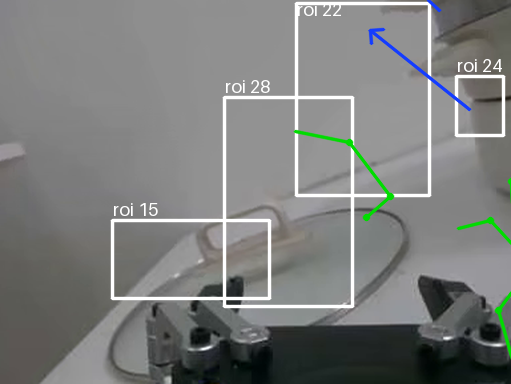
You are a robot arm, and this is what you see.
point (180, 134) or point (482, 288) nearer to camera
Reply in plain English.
Between point (180, 134) and point (482, 288), the one more in the foreground is point (482, 288).
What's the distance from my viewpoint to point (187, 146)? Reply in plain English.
From where the picture was taken, point (187, 146) is about 76.1 cm away.
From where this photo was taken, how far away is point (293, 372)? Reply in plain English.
Looking through the camera, point (293, 372) is about 14.0 cm away.
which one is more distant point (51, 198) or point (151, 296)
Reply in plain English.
When point (51, 198) and point (151, 296) are compared by camera distance, the farther is point (51, 198).
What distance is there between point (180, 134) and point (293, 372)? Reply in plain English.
Between point (180, 134) and point (293, 372), the distance is 65.2 cm.
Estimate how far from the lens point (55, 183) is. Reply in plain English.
The distance between the lens and point (55, 183) is 81.7 cm.
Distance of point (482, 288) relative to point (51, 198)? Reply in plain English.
Point (51, 198) and point (482, 288) are 76.1 cm apart.
